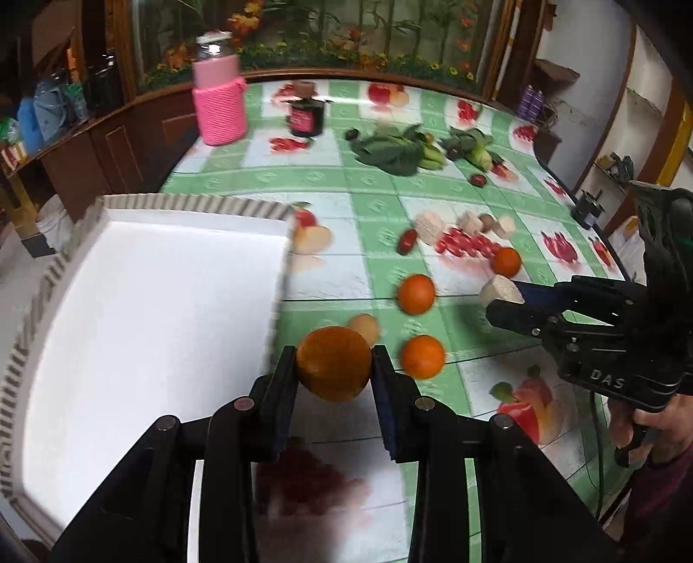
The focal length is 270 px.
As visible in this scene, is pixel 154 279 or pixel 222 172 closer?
pixel 154 279

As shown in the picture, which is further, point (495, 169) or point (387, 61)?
point (387, 61)

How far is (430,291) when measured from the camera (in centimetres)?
19.0

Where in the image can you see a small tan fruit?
(364, 328)

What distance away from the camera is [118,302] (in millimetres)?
173

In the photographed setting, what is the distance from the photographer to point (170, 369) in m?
0.154

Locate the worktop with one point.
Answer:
(432, 207)

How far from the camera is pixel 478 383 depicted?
0.572ft

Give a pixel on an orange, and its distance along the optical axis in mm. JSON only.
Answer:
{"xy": [332, 364], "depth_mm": 101}

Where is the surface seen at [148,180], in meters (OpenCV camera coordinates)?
(-0.260, -0.145, 0.289)

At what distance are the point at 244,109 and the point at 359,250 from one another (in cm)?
31.1

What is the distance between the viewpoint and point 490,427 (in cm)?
6.3

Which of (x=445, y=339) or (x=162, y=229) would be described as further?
(x=162, y=229)

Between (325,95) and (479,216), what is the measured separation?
39.5 cm

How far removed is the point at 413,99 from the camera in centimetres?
45.1

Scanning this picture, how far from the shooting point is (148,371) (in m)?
0.149

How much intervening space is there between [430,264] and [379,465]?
0.587 feet

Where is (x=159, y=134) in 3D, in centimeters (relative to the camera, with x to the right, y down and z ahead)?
(-84.8, -72.5, 93.9)

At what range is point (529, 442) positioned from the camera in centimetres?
5.1

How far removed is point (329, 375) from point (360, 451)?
84mm
